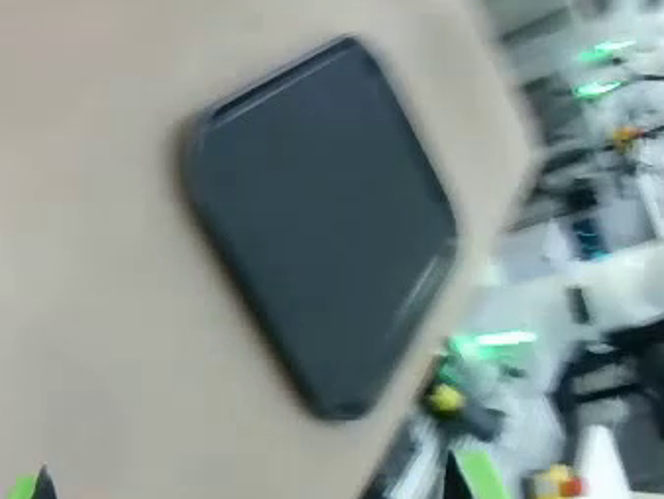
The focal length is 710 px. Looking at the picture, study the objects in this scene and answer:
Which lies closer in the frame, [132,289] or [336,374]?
[132,289]

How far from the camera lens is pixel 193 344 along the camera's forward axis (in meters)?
0.439

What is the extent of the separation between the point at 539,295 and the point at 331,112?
51.7 cm

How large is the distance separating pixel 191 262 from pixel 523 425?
0.851 m

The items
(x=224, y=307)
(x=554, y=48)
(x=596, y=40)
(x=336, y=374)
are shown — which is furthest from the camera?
(x=596, y=40)

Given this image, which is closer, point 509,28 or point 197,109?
point 197,109

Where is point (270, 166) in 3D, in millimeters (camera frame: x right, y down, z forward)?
(-47, -64, 540)

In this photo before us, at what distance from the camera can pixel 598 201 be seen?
239.9 centimetres

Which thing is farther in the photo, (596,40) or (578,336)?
(596,40)

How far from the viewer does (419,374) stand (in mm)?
638

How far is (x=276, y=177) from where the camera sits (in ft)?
1.780

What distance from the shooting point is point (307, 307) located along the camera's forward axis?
1.745 feet

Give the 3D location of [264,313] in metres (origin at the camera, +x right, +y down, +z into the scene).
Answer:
(-0.045, 0.043, 0.478)

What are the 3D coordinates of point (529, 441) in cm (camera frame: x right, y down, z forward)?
(33.9, 32.3, 115.2)

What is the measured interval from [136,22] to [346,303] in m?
0.272

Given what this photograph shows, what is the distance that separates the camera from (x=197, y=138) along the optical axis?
1.542 feet

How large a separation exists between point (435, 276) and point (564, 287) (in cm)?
37.2

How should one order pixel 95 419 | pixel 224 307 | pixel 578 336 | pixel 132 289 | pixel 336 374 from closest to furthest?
pixel 95 419 < pixel 132 289 < pixel 224 307 < pixel 336 374 < pixel 578 336

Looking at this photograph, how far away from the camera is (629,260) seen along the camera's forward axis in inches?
37.12

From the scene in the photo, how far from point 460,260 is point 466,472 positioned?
25.16 inches

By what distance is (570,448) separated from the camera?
119.8 centimetres

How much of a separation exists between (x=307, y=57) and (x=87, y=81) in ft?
0.777

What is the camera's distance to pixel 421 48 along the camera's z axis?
84.2cm
